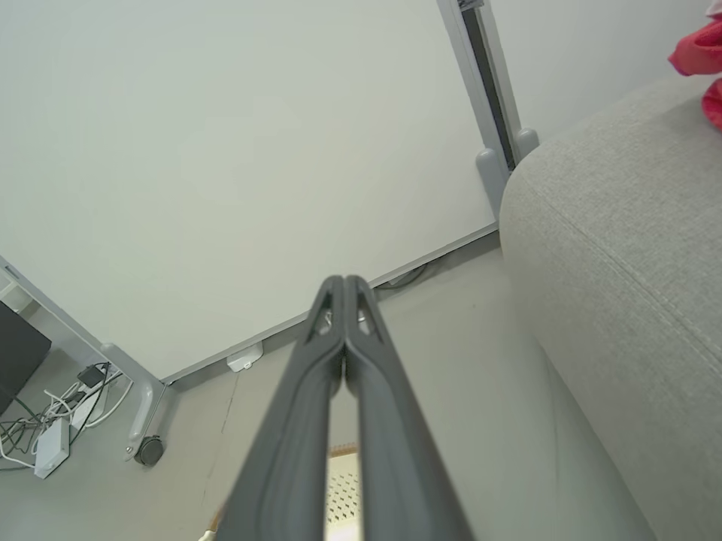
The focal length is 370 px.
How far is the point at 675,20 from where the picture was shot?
0.606m

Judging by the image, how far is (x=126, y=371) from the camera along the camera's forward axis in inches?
34.96

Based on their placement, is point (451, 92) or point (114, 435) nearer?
point (451, 92)

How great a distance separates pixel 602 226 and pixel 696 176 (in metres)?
0.065

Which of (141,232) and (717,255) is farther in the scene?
(141,232)

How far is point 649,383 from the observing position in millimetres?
229

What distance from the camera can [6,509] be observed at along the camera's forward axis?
3.146 feet

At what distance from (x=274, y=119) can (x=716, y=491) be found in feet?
2.213

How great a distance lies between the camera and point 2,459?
1180 mm

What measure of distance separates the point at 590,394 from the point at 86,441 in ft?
4.283

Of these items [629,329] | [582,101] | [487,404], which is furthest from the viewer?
[582,101]

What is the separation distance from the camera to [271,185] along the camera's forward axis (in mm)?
695

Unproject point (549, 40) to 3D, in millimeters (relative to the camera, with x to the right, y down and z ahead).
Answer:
(315, -386, 610)

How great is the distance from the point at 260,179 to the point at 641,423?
64.0cm

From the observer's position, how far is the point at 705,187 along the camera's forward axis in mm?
244

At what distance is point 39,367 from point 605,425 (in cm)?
239.4

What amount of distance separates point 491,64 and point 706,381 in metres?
0.597

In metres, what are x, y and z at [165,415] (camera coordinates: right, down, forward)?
(-0.517, 0.382, 0.944)

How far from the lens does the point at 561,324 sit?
34.4cm

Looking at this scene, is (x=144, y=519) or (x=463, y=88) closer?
(x=463, y=88)

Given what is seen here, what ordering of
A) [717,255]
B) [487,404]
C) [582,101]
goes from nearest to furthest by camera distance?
[717,255] < [487,404] < [582,101]

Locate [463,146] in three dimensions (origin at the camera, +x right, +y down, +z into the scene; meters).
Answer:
(0.193, -0.234, 0.694)

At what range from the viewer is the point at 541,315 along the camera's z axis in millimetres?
404
